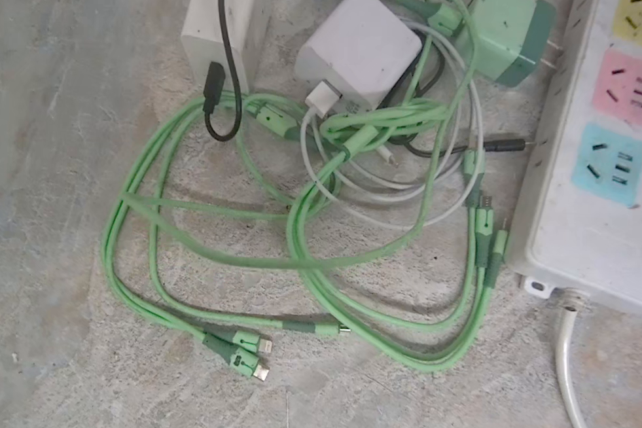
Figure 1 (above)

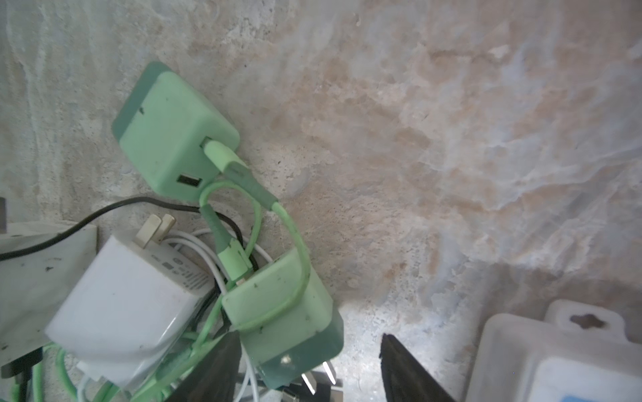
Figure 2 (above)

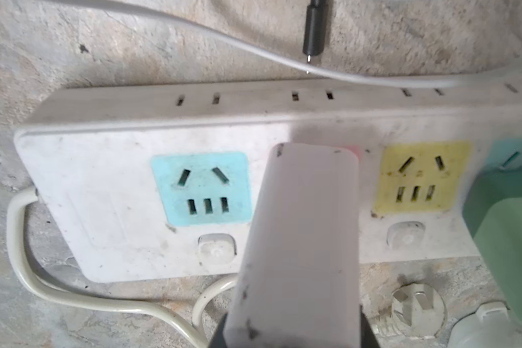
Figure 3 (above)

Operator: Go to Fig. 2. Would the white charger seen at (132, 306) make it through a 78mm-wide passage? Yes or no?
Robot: Yes.
